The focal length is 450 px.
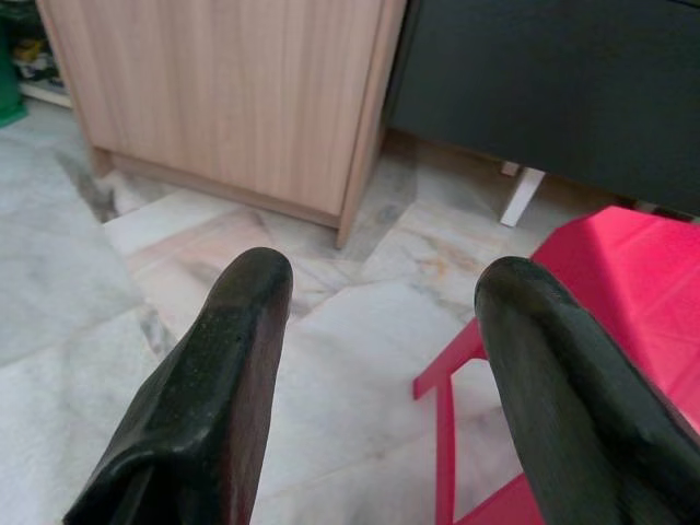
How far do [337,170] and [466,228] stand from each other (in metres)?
0.416

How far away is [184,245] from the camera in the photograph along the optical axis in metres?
0.886

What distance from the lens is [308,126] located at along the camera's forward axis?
0.771m

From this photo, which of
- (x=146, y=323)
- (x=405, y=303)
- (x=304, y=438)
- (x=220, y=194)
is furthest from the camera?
(x=220, y=194)

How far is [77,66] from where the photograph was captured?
79.6cm

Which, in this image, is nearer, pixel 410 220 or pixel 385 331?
pixel 385 331

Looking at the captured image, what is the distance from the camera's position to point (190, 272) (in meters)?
0.844

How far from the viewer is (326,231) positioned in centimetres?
98.7

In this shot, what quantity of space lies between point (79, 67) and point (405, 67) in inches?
23.33

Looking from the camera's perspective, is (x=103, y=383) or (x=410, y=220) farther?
(x=410, y=220)

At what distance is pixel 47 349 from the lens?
0.699 metres

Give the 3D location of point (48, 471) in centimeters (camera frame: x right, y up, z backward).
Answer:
(-40.1, -27.9, -58.7)

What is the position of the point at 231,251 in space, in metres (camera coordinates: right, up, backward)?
(-0.241, 0.022, -0.896)

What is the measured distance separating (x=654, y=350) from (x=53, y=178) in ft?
3.593

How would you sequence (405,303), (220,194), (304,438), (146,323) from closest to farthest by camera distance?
(304,438) < (146,323) < (405,303) < (220,194)

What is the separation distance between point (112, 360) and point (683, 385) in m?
0.733

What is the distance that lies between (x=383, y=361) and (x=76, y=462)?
0.479 meters

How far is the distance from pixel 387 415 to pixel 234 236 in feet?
1.556

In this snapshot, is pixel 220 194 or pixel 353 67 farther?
pixel 220 194

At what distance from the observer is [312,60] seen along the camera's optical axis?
2.259ft

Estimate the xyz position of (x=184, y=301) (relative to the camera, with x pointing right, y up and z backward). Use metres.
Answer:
(-0.300, -0.071, -0.799)

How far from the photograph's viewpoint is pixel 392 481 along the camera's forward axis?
647 millimetres

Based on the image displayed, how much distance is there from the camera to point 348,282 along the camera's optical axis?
35.31 inches
